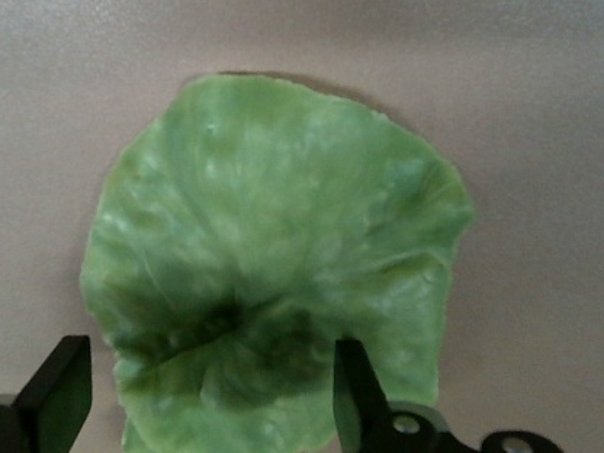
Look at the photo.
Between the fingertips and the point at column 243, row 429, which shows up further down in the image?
The point at column 243, row 429.

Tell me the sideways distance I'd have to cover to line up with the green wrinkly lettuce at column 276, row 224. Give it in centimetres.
Right 1.8 centimeters.

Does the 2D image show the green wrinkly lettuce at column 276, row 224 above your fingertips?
Yes.

